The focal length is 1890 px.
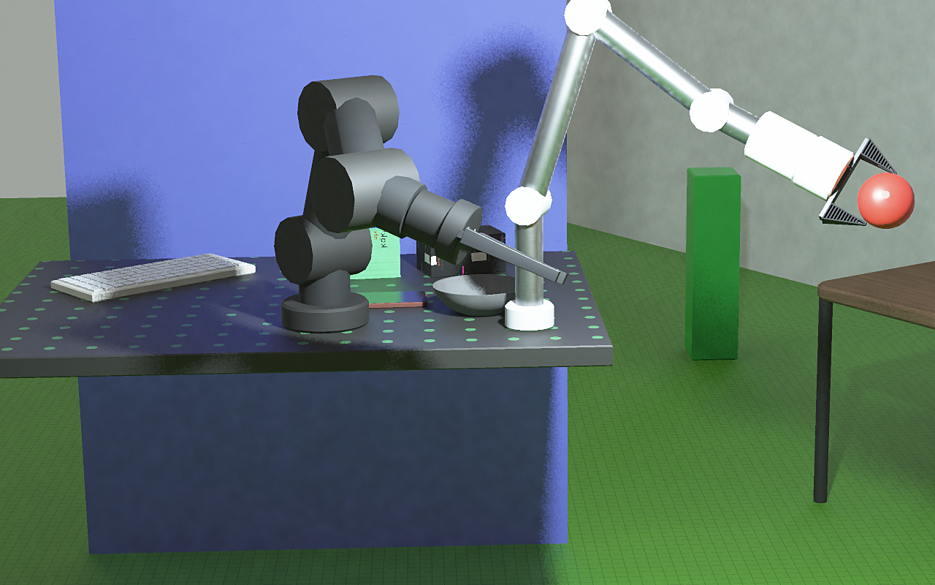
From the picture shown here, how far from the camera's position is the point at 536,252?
8.744ft

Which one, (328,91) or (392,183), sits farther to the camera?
(328,91)

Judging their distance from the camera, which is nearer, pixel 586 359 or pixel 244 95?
pixel 586 359

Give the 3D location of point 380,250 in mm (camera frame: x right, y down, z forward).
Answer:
(-139, -67, 3021)

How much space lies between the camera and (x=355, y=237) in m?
2.698

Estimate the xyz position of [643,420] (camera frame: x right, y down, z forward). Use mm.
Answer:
(417, 302, 4476)

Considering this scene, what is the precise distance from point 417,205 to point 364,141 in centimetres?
14.7

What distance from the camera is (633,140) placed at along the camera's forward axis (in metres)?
6.475

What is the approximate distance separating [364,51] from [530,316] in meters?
0.965

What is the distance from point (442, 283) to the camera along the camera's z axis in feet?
9.290

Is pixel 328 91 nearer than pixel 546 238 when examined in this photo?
Yes

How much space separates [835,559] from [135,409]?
1363 millimetres

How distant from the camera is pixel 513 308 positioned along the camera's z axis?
2679mm

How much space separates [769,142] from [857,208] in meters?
3.166

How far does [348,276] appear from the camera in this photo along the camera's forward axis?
2724mm

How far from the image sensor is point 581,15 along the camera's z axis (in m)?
2.557

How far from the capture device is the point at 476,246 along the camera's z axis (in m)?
2.311
